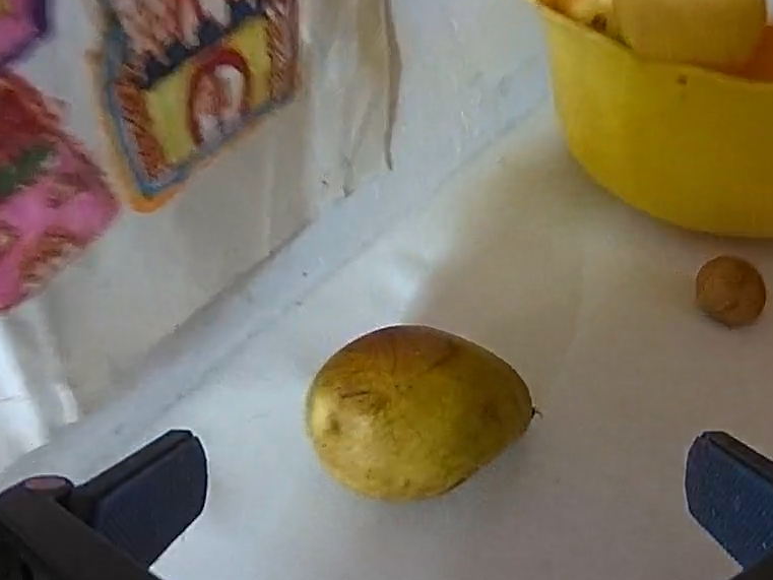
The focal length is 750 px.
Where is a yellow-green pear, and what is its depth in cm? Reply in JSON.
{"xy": [416, 427], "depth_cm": 19.9}
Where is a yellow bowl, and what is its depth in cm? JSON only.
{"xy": [722, 160], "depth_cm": 28.1}
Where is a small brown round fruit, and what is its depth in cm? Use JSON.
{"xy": [730, 294], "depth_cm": 28.1}
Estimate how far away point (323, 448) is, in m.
0.205
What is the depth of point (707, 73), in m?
0.249
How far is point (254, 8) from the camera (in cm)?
22.5
